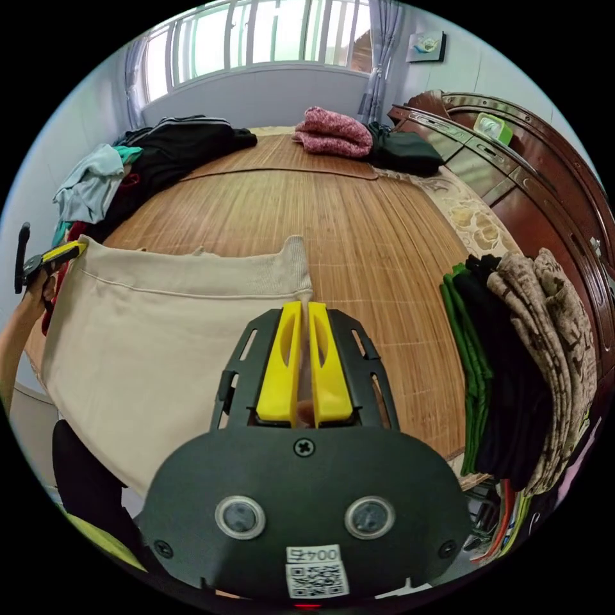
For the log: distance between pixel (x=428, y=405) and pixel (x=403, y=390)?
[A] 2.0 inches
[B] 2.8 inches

A

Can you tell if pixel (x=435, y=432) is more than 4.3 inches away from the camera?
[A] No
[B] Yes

B

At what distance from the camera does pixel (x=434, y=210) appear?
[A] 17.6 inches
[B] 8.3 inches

A

